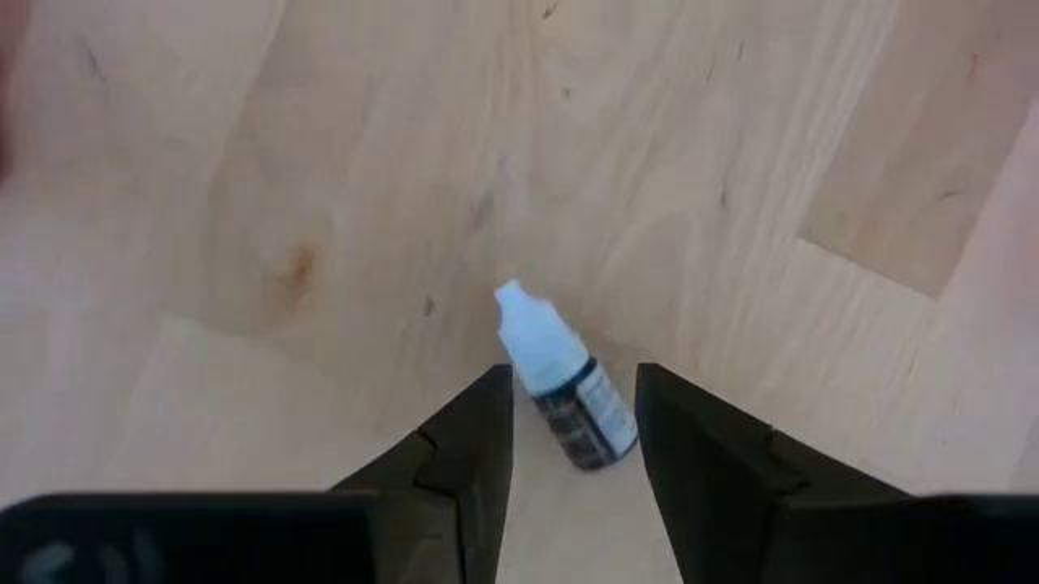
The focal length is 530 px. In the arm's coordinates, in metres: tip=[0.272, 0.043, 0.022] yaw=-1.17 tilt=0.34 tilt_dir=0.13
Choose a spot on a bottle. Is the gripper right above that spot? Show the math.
Bottle: pixel (572, 390)
Going straight down, the gripper lands at: (562, 372)
Gap right in the image ≈ 0.003 m
Gap up in the image ≈ -0.004 m
Image right, in the arm's axes = (cos(yaw), sin(yaw)) = (cos(-1.17), sin(-1.17)) = (0.390, -0.921)
Image up, in the arm's axes = (-sin(yaw), cos(yaw)) = (0.921, 0.390)
Move = gap right × image right + gap up × image up = 0.003 × (0.390, -0.921) + (-0.004) × (0.921, 0.390) = (-0.003, -0.004) m
Target = tip + move = (0.272, 0.043) + (-0.003, -0.004) = (0.269, 0.039) m
Distance to move = √((-0.003)² + (-0.004)²) = 0.005 m
Lined up (within 0.02 m)? 0.005 < 0.02, so yes
